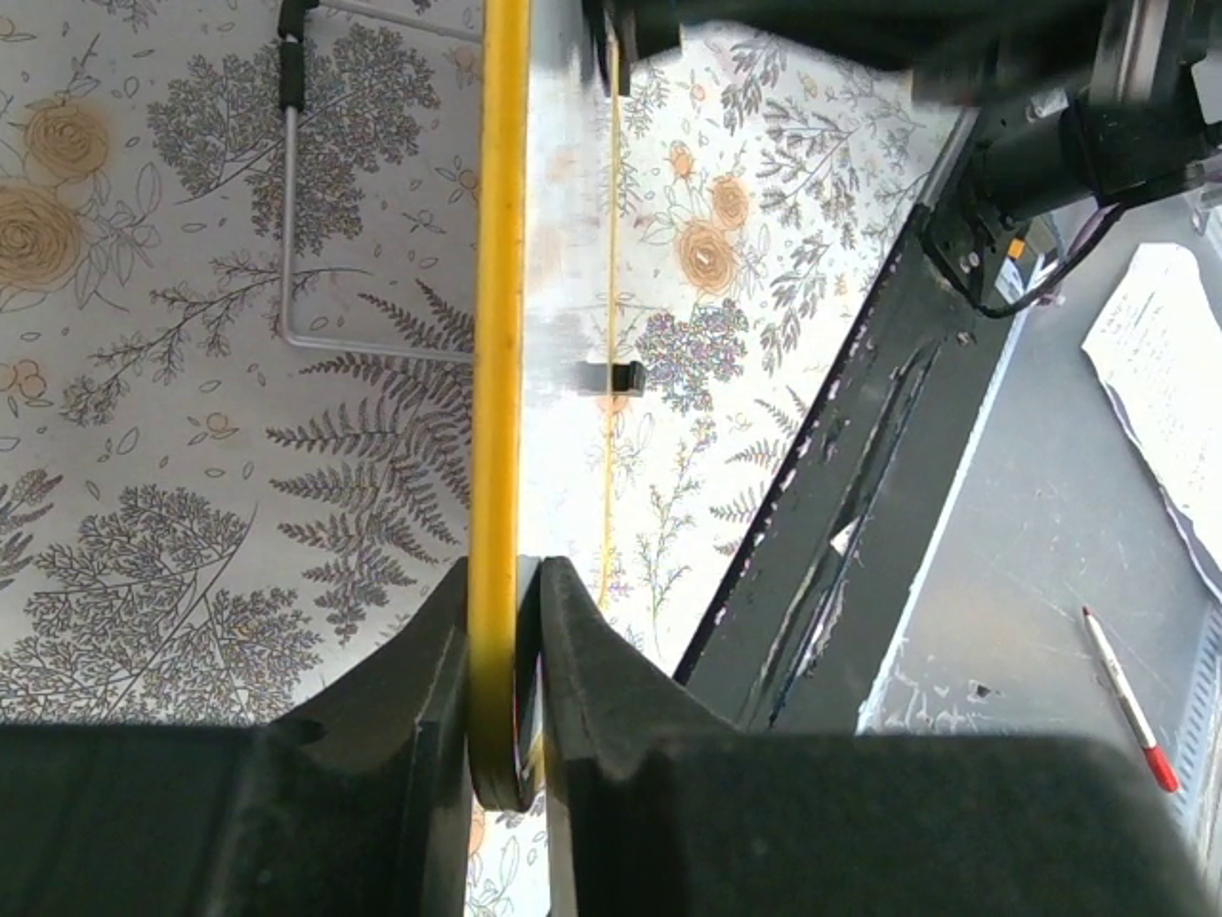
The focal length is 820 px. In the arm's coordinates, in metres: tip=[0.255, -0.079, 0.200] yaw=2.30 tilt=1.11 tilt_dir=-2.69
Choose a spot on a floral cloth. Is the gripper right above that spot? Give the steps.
Floral cloth: pixel (88, 511)
Where the gripper would land: (277, 589)
Gap right in the picture ≈ -0.067 m
Gap up in the picture ≈ 0.026 m
Picture right, in the arm's axes = (cos(yaw), sin(yaw)) = (cos(2.30), sin(2.30)) = (-0.666, 0.746)
Picture up, in the arm's axes = (-sin(yaw), cos(yaw)) = (-0.746, -0.666)
Move = gap right × picture right + gap up × picture up = -0.067 × (-0.666, 0.746) + 0.026 × (-0.746, -0.666) = (0.025, -0.067) m
New position = tip + move = (0.255, -0.079) + (0.025, -0.067) = (0.280, -0.146) m
Distance to move = √(0.025² + (-0.067)²) = 0.072 m
Lined up (within 0.02 m)? 0.072 ≥ 0.02, so no
